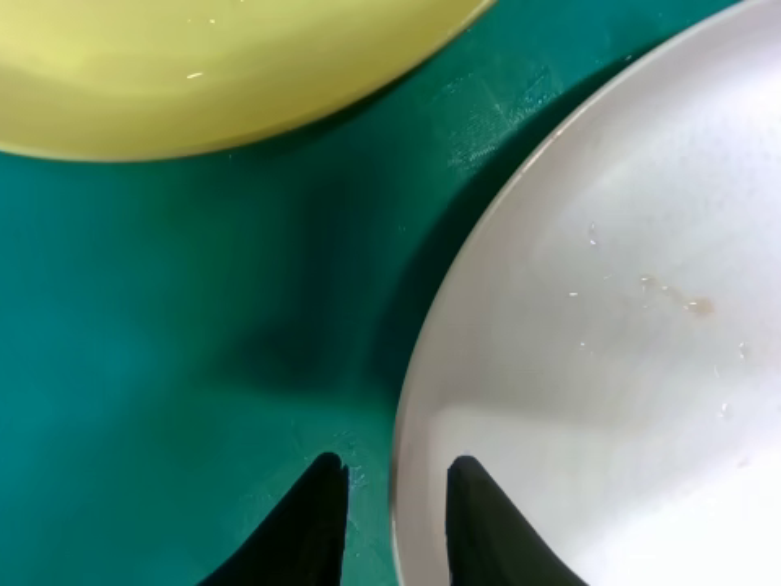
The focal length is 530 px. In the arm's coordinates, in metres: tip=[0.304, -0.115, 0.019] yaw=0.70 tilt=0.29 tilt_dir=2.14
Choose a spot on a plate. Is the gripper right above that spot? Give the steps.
Plate: at (664, 360)
Going straight down, the gripper lands at: (390, 444)
Gap right in the image ≈ 0.057 m
Gap up in the image ≈ 0.017 m
Image right, in the arm's axes = (cos(yaw), sin(yaw)) = (cos(0.70), sin(0.70)) = (0.765, 0.644)
Image up, in the arm's axes = (-sin(yaw), cos(yaw)) = (-0.644, 0.765)
Move = gap right × image right + gap up × image up = 0.057 × (0.765, 0.644) + 0.017 × (-0.644, 0.765) = (0.033, 0.050) m
New position = tip + move = (0.304, -0.115) + (0.033, 0.050) = (0.337, -0.065) m
Length of the move = √(0.033² + 0.050²) = 0.060 m
Lined up (within 0.02 m)? 0.060 ≥ 0.02, so no
